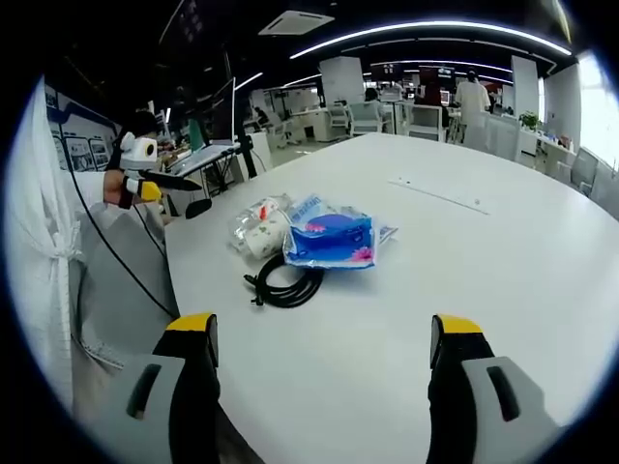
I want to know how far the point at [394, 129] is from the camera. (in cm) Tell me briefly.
About 314.3 centimeters.

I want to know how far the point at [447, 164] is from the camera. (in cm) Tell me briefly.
About 59.1 centimeters.

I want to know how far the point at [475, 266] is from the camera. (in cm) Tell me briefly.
About 25.3 centimeters.

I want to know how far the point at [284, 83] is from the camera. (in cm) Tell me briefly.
About 482.1 centimeters.

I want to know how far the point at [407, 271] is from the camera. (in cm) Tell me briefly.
About 28.2 centimeters.

